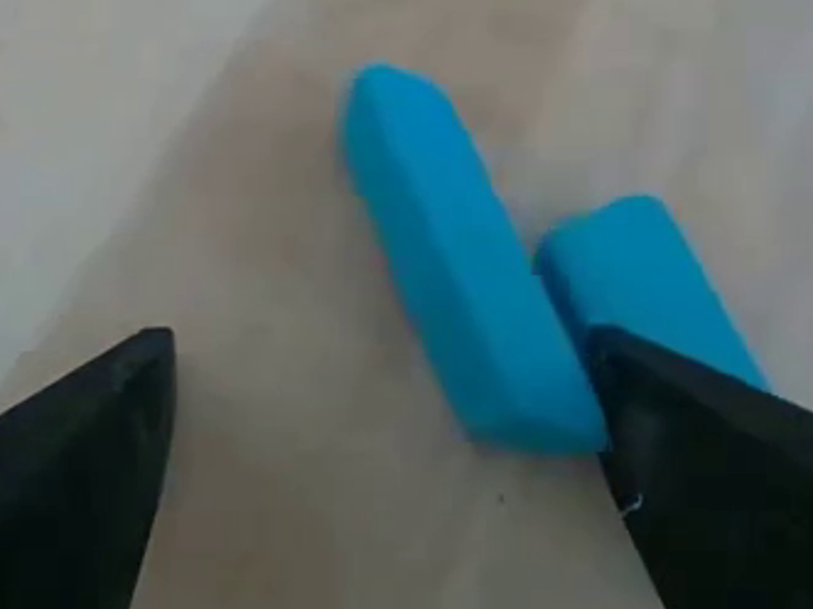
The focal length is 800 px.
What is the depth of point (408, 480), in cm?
11.4
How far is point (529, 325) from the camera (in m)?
0.100
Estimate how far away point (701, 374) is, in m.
0.087
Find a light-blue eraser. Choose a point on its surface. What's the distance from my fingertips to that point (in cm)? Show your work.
Where the fingertips would meet: pixel (375, 352), depth ≈ 11.0 cm
Light-blue eraser: pixel (499, 349), depth ≈ 9.9 cm
Forward = object depth - fingertip depth = 9.9 - 11.0 = -1.1 cm
Right of the fingertips ≈ 1.5 cm
Down from the fingertips ≈ -0.2 cm
Total distance = √(forward² + right² + down²) = √((-1.1)² + 1.5² + (-0.2)²) = 1.9 cm
